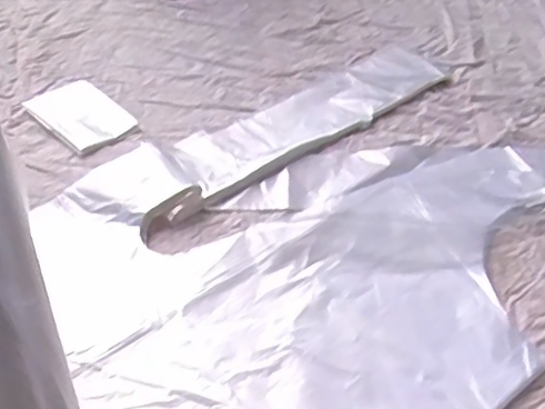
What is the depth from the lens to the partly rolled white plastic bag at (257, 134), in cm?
58.6
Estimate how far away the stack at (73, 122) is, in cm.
58.2
